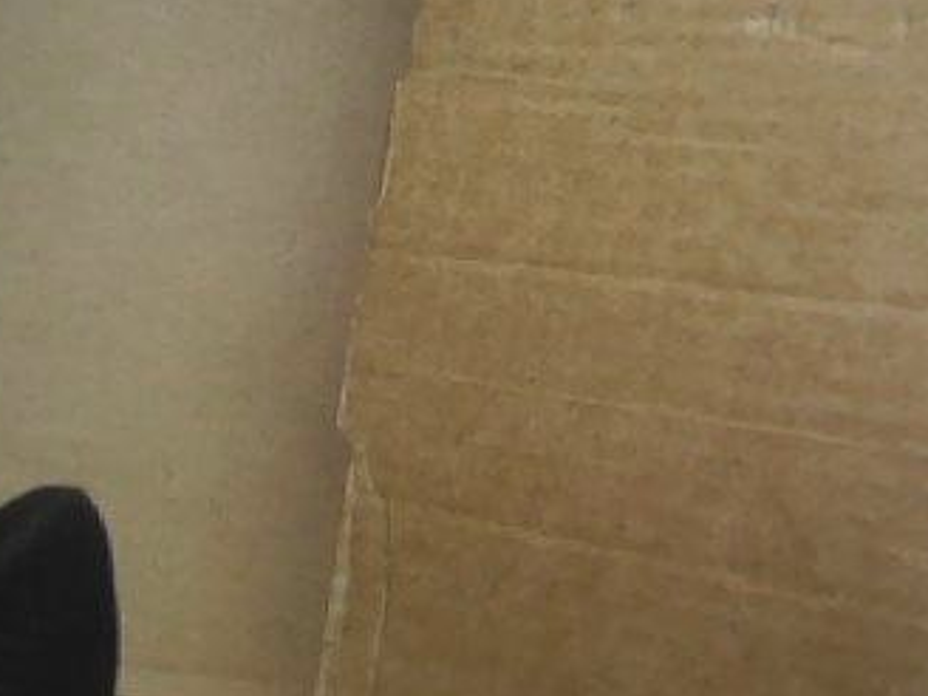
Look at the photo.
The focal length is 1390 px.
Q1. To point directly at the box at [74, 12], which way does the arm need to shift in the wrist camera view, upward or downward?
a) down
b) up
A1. b) up

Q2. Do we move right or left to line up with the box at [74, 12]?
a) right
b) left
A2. b) left

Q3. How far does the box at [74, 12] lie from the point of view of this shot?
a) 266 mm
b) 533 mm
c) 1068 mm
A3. a) 266 mm

